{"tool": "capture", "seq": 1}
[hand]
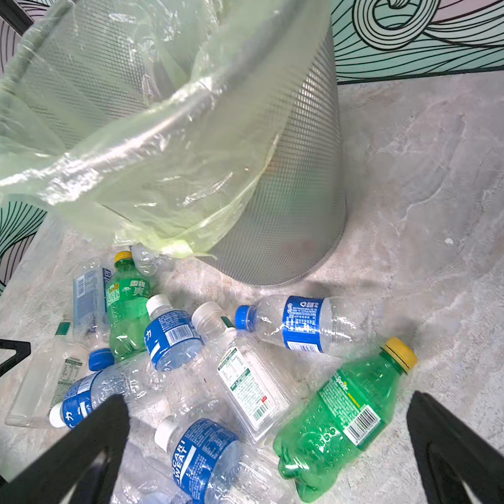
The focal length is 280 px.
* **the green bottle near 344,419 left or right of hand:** right
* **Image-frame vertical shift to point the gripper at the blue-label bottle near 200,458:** down
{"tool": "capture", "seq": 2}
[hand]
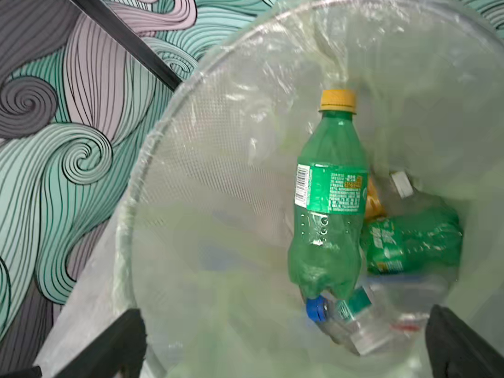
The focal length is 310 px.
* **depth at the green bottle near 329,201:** 9.4 inches
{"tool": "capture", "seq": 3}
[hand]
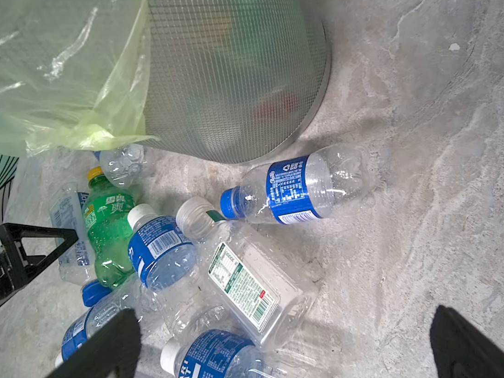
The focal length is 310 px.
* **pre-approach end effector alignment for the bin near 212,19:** left: 1.5 inches / up: 2.7 inches
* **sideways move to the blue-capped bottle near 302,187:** right: 0.8 inches
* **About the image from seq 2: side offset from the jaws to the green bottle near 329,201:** right: 1.5 inches
